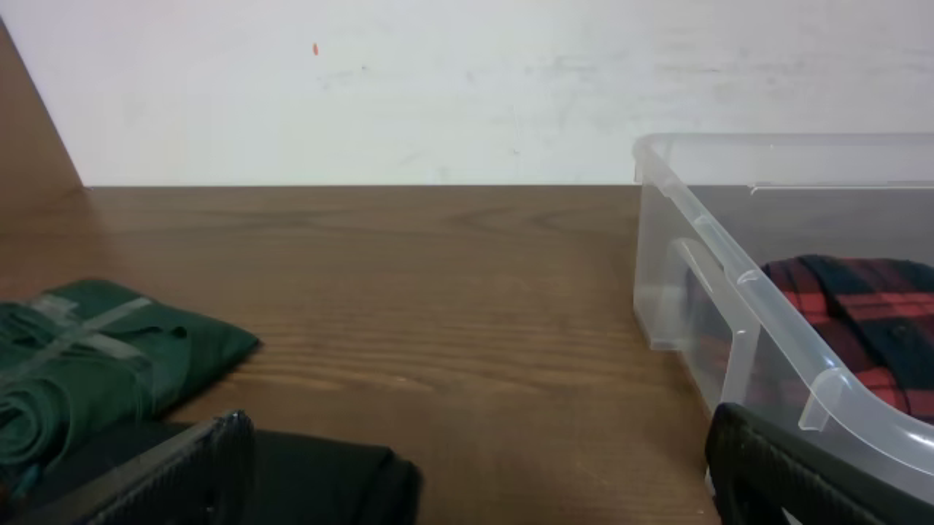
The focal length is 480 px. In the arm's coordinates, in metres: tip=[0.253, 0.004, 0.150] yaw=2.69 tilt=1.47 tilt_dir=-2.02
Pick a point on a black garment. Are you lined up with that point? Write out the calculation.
Black garment: pixel (329, 481)
Going straight down, the gripper lands: below the picture
Error right in the picture ≈ -0.065 m
Error up in the picture ≈ 0.070 m
Picture right, in the arm's axes = (cos(yaw), sin(yaw)) = (cos(2.69), sin(2.69)) = (-0.900, 0.436)
Picture up, in the arm's axes = (-sin(yaw), cos(yaw)) = (-0.436, -0.900)
Move = error right × picture right + error up × picture up = -0.065 × (-0.900, 0.436) + 0.070 × (-0.436, -0.900) = (0.028, -0.091) m
Goal = tip + move = (0.253, 0.004) + (0.028, -0.091) = (0.281, -0.087) m
Distance to move = √(0.028² + (-0.091)²) = 0.095 m
Lined up (within 0.02 m)? 0.095 ≥ 0.02, so no
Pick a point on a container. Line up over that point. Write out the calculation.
Container: pixel (756, 199)
Going straight down, the gripper lands: below the picture
Error right in the picture ≈ 0.211 m
Error up in the picture ≈ 0.258 m
Picture right, in the arm's axes = (cos(yaw), sin(yaw)) = (cos(2.69), sin(2.69)) = (-0.900, 0.436)
Picture up, in the arm's axes = (-sin(yaw), cos(yaw)) = (-0.436, -0.900)
Move = error right × picture right + error up × picture up = 0.211 × (-0.900, 0.436) + 0.258 × (-0.436, -0.900) = (-0.302, -0.140) m
Goal = tip + move = (0.253, 0.004) + (-0.302, -0.140) = (-0.049, -0.136) m
Distance to move = √((-0.302)² + (-0.140)²) = 0.333 m
Already lined up (within 0.02 m)? 0.333 ≥ 0.02, so no
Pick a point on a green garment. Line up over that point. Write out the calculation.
Green garment: pixel (92, 376)
Going straight down, the gripper lands: below the picture
Error right in the picture ≈ -0.221 m
Error up in the picture ≈ 0.135 m
Picture right, in the arm's axes = (cos(yaw), sin(yaw)) = (cos(2.69), sin(2.69)) = (-0.900, 0.436)
Picture up, in the arm's axes = (-sin(yaw), cos(yaw)) = (-0.436, -0.900)
Move = error right × picture right + error up × picture up = -0.221 × (-0.900, 0.436) + 0.135 × (-0.436, -0.900) = (0.140, -0.218) m
Goal = tip + move = (0.253, 0.004) + (0.140, -0.218) = (0.393, -0.214) m
Distance to move = √(0.140² + (-0.218)²) = 0.259 m
Already lined up (within 0.02 m)? 0.259 ≥ 0.02, so no
